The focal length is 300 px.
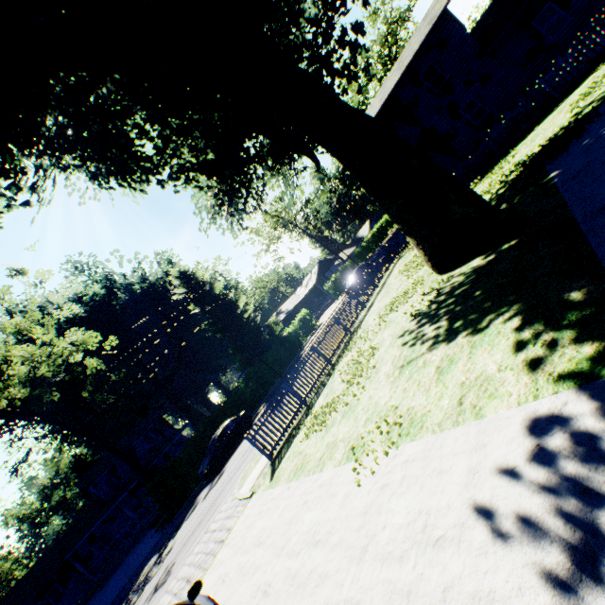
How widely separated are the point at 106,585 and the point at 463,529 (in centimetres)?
3713

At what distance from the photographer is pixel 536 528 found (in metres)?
2.43

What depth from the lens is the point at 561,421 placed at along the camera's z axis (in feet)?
9.50

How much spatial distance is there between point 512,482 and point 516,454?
0.30 m

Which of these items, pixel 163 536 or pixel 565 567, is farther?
pixel 163 536

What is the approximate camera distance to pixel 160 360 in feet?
185

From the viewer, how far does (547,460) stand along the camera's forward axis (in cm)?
274

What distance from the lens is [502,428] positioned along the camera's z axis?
3.41 meters

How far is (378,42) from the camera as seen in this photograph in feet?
118

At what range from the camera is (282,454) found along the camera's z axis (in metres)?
10.1

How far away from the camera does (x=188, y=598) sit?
433cm

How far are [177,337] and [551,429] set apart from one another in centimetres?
6044

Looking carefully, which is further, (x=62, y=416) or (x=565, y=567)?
(x=62, y=416)

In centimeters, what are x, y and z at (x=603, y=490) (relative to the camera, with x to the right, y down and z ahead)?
(224, 140, 225)

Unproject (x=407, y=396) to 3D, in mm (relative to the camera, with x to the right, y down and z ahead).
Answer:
(2013, 1796, 5777)

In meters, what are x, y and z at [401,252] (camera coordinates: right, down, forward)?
(7.32, -3.68, 22.42)

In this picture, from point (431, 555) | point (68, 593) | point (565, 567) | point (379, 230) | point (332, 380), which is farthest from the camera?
point (379, 230)

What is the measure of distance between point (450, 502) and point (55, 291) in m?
27.2

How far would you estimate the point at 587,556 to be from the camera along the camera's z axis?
206 cm

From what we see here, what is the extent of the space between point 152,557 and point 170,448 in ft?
85.2

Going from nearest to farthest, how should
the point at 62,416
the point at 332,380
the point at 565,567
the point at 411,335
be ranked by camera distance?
the point at 565,567 → the point at 411,335 → the point at 332,380 → the point at 62,416

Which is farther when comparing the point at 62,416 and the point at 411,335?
the point at 62,416

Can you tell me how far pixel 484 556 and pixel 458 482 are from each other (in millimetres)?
818
